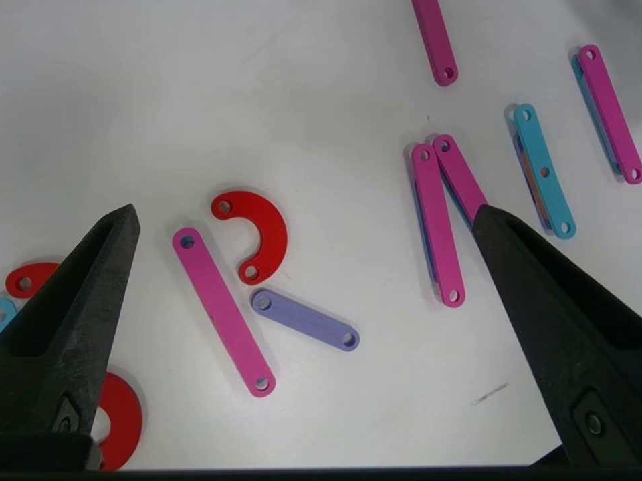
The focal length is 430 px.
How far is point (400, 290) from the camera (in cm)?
33.9
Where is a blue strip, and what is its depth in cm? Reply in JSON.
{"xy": [528, 125], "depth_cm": 35.7}
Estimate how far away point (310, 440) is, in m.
0.32
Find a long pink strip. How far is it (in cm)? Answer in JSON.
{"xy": [424, 161], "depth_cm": 33.3}
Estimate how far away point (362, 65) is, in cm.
33.5
